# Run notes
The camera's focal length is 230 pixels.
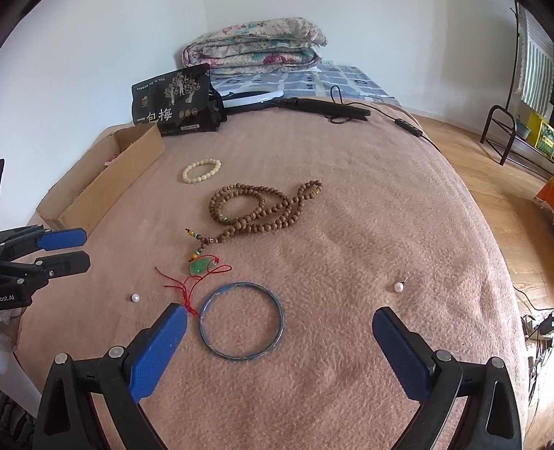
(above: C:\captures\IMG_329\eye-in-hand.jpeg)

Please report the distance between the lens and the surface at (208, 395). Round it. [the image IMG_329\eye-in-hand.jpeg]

Depth: 5 inches.

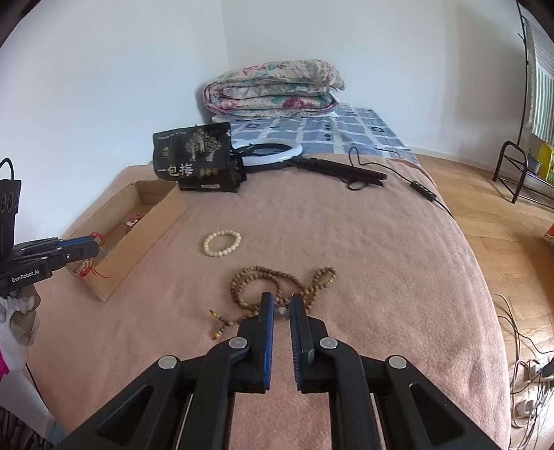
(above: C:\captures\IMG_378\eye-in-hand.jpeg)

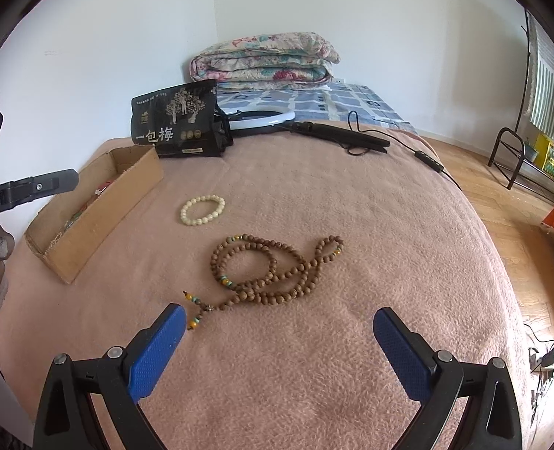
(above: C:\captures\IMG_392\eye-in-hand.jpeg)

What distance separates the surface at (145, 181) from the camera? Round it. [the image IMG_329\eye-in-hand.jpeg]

13 inches.

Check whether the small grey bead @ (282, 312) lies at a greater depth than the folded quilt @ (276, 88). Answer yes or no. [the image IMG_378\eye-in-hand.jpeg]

No

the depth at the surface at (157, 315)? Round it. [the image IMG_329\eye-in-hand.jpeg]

About 7 inches.

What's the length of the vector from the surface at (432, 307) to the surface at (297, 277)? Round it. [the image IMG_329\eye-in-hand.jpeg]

Roughly 5 inches.

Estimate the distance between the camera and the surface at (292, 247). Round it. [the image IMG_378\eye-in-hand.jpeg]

It's roughly 13 inches from the lens.

